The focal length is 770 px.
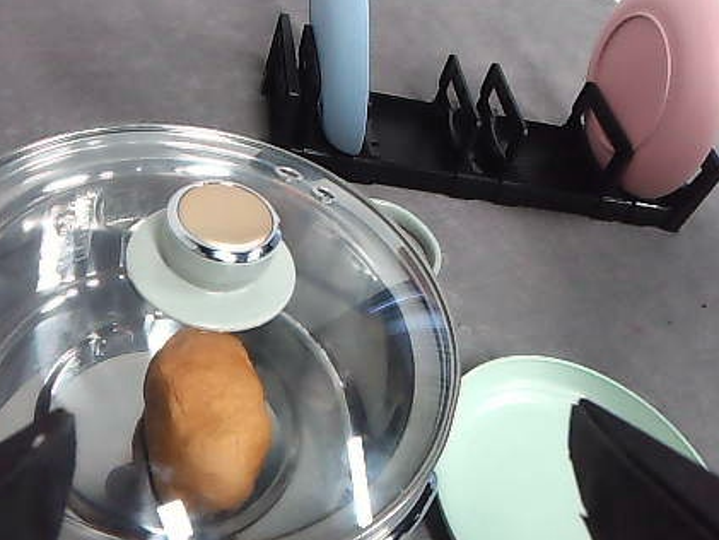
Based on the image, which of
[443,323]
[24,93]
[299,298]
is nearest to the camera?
[443,323]

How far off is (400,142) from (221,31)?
22.4 cm

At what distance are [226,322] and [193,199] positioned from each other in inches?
2.02

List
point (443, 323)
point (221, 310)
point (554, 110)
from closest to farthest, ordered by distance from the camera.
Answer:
point (221, 310), point (443, 323), point (554, 110)

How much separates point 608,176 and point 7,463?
700mm

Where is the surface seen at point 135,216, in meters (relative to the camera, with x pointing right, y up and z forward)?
(-0.123, 0.030, 0.424)

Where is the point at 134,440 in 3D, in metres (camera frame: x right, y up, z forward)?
(-0.121, -0.091, 0.416)

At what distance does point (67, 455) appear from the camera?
11.9 cm

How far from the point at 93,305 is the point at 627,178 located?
0.50 meters

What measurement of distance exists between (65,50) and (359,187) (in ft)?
0.95

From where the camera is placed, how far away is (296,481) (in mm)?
418

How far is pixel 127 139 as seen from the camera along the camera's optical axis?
1.313 ft

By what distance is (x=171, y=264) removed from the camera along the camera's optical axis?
0.31 m

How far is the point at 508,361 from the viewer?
1.794ft

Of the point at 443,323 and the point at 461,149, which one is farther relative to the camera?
the point at 461,149

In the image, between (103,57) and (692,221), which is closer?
(103,57)

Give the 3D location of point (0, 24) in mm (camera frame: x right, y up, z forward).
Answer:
(-318, 217, 674)

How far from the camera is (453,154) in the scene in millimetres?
724

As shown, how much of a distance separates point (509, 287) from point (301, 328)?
0.23 metres

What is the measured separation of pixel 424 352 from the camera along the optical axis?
38.4cm

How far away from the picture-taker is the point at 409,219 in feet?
1.51

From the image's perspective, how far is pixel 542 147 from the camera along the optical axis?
2.570 ft

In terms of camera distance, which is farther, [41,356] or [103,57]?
[103,57]
